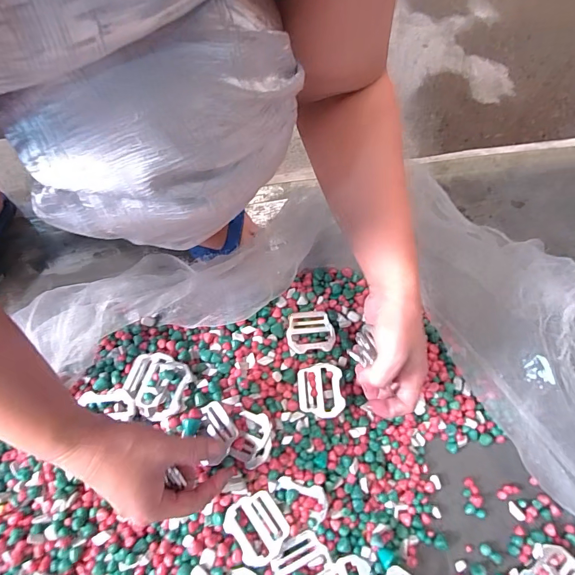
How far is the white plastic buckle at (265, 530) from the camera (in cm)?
35.5
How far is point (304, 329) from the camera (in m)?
0.435
